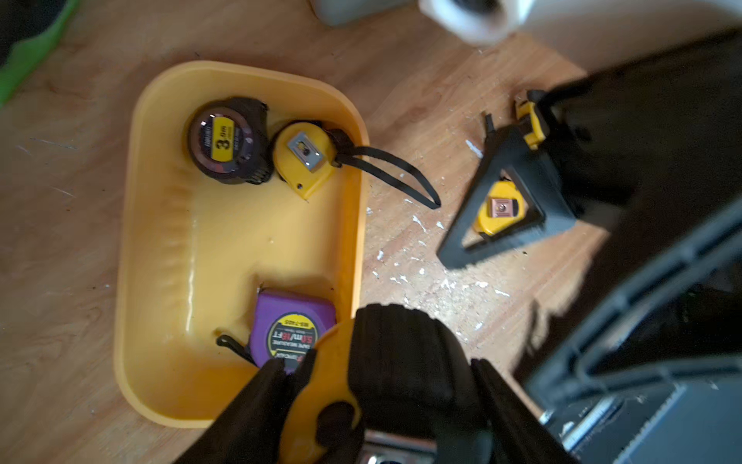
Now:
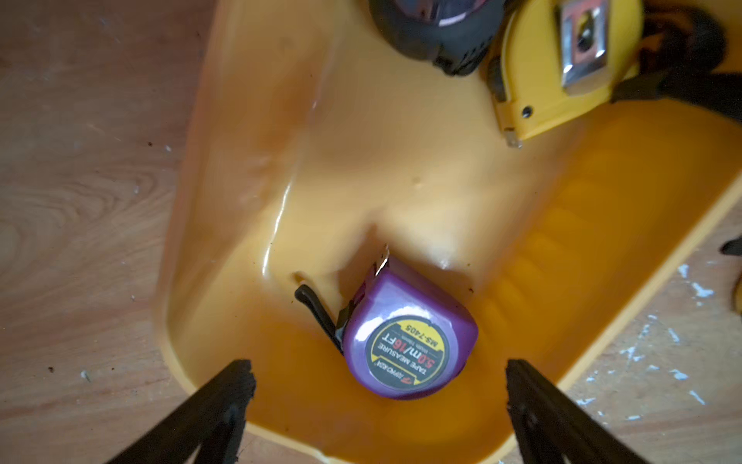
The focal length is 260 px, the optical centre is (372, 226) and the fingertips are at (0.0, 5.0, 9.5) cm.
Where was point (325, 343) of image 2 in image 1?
[246, 367]
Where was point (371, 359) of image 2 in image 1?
[272, 354]
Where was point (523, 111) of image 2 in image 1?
[297, 186]
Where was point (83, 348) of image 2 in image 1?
out of view
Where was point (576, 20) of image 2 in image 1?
[298, 145]
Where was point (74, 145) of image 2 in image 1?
[36, 311]
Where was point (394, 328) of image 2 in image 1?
[278, 326]
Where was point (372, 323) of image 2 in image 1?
[264, 330]
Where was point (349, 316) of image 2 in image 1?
[251, 335]
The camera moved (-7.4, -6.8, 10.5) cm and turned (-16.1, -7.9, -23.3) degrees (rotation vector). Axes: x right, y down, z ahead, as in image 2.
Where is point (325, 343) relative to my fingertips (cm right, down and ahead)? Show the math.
Same point in image 1: (246, 367)
Lens distortion: small
Without the rotation = (246, 367) rotated by (16.1, 7.9, 23.3) degrees = (269, 235)
Parallax in y = 235 - 343 = -108 px
Pixels from centre = 235 - 226 = 9 px
Depth = (focal length × move down - pixels from centre × move ahead) / parallax = (260 × (-6.8) - 9 × 10.5) / (-108) = (-1768 - 94.5) / (-108) = -1862.5 / (-108) = 17.2 cm
Right of the camera ≈ -3.1 cm
Down from the camera ≈ 7.3 cm
Offset = (right, down, depth) - fingertips = (-3.1, 7.3, 17.2) - (0.0, 5.0, 9.5) = (-3.1, 2.3, 7.7) cm
Between the fingers? no
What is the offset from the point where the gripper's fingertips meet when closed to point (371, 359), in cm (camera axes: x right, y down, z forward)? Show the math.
Same point in image 1: (272, 354)
Lens distortion: small
Without the rotation = (272, 354) rotated by (16.1, 7.9, 23.3) degrees = (293, 234)
Parallax in y = 234 - 359 = -125 px
Pixels from centre = 234 - 226 = 8 px
Depth = (focal length × move down - pixels from centre × move ahead) / parallax = (260 × (-6.8) - 8 × 10.5) / (-125) = (-1768 - 84) / (-125) = -1852 / (-125) = 14.8 cm
Right of the camera ≈ -0.1 cm
Down from the camera ≈ 7.1 cm
Offset = (right, down, depth) - fingertips = (-0.1, 7.1, 14.8) - (0.0, 5.0, 9.5) = (-0.1, 2.1, 5.3) cm
Between the fingers? no
